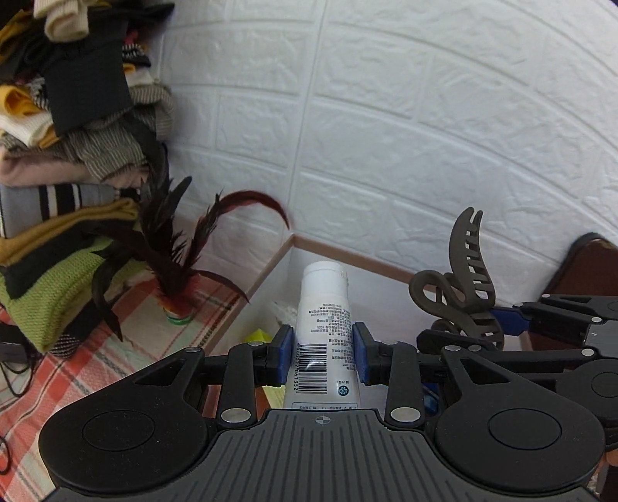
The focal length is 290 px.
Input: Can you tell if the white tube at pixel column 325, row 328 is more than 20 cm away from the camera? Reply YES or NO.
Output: NO
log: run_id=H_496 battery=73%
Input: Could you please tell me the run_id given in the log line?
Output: H_496
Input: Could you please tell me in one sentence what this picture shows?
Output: A black robotic gripper holds a white bottle above an open box, while a second gripper beside it holds a dark hair claw clip.
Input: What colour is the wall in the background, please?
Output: White
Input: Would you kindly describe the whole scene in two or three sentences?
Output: In the foreground, a black gripper grasps a white bottle with printed text and a barcode, and another gripper on the right holds a dark claw clip. Behind them is an open box with a few items inside, set against a white brick-patterned wall. On the left, a stack of folded clothes and some dark feathers sit on a plaid cloth.
